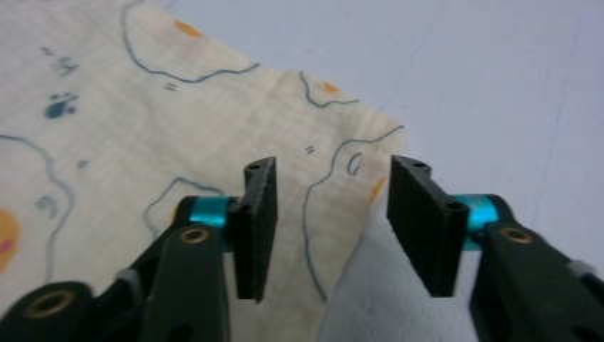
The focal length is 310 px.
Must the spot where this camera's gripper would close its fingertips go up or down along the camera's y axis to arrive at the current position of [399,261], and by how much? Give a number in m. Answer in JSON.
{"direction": "down", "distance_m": 0.026}

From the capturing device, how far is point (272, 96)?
5.75 inches

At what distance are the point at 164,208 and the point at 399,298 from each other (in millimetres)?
84

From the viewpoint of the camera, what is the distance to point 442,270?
70mm

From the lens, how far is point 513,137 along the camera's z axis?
139 mm

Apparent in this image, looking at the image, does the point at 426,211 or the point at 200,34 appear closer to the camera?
the point at 426,211

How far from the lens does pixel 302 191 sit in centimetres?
12.2

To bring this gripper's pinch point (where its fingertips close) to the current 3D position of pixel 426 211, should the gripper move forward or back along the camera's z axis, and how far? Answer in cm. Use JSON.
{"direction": "back", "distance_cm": 3.7}

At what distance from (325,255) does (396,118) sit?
0.234 feet

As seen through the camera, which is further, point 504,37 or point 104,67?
point 504,37

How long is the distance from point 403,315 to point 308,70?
4.56 inches

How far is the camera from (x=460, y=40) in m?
0.170

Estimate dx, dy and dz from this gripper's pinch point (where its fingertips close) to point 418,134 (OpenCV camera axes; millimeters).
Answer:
(43, -23, 26)

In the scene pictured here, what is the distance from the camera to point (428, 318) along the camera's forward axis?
101 millimetres

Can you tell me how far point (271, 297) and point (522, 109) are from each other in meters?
0.143

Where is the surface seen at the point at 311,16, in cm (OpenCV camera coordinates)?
(0.5, -8.8, 17.6)

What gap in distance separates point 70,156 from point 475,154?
17.1 centimetres

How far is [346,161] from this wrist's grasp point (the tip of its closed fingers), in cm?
2.1

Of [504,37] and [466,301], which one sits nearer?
[466,301]

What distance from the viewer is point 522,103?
5.86 inches

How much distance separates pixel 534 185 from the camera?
0.416ft

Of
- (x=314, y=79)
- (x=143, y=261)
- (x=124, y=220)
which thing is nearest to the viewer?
(x=143, y=261)

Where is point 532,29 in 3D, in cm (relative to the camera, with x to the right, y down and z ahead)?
(13.3, -8.1, 17.7)

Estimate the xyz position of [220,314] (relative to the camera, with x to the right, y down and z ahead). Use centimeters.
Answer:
(-1.3, 2.2, 4.8)

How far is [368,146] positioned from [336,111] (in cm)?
2.3

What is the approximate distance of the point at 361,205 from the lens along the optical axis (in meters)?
0.120

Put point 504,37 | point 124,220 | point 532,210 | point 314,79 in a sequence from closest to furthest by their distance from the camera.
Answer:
point 124,220 < point 532,210 < point 314,79 < point 504,37
